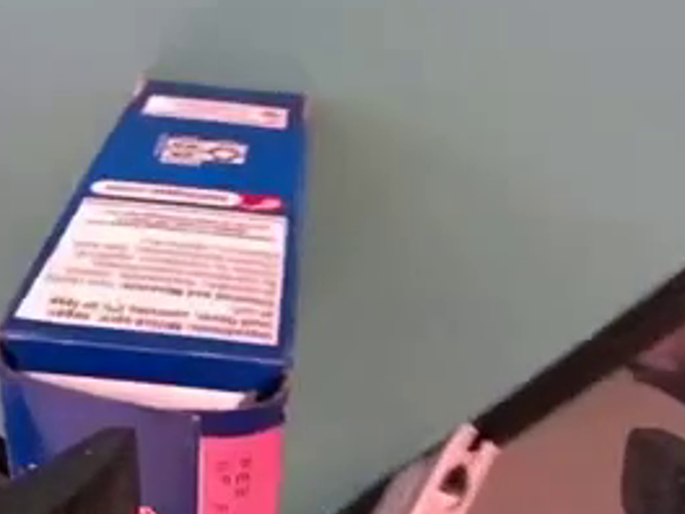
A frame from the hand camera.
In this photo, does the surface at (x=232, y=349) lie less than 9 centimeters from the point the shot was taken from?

no

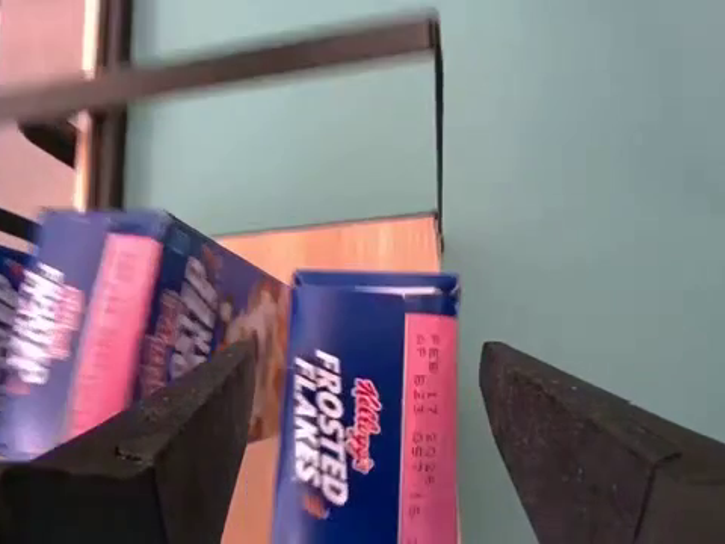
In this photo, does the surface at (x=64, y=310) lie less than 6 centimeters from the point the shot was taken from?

no

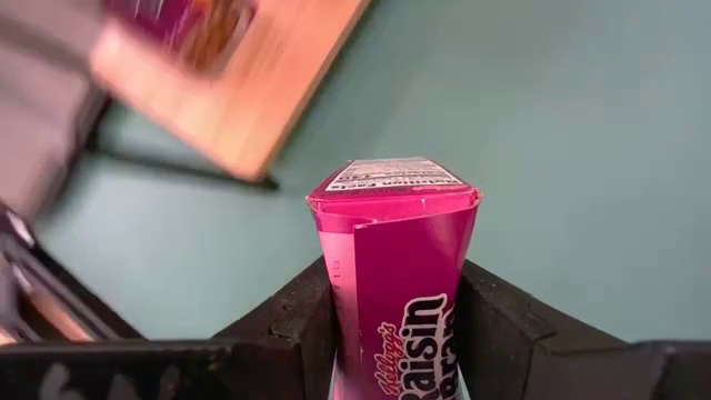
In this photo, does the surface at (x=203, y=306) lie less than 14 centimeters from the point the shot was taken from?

no

